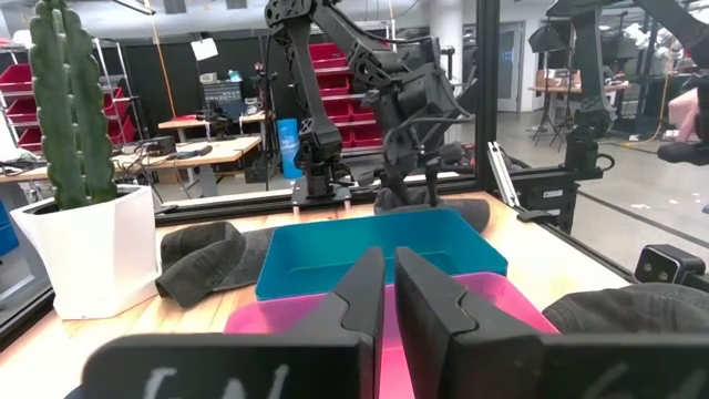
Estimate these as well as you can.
So which is further, the spot at [681, 229] or the spot at [142, 162]?

The spot at [681, 229].

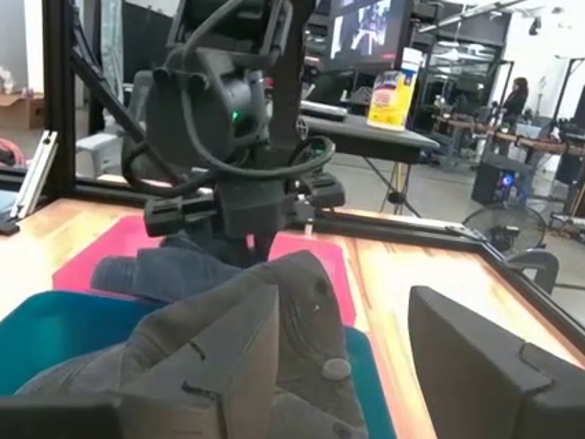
So which is further, the spot at [395, 36] or the spot at [399, 303]?

The spot at [395, 36].

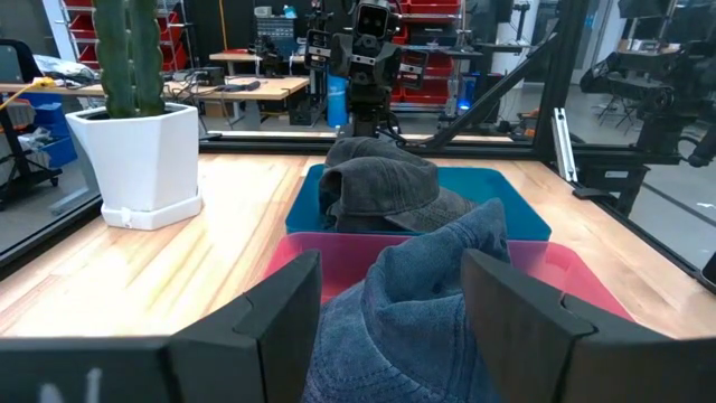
So which is further, the spot at [348, 227] or the spot at [175, 88]?

The spot at [175, 88].

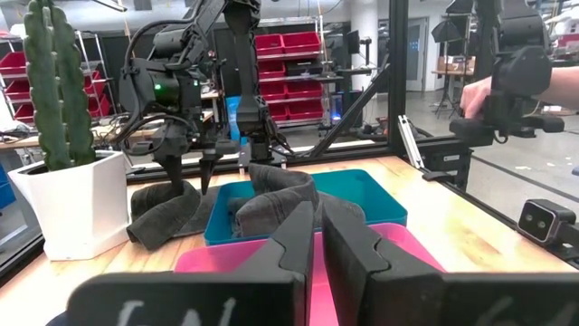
So which is further, the spot at [129, 256] or the spot at [362, 280]?

The spot at [129, 256].

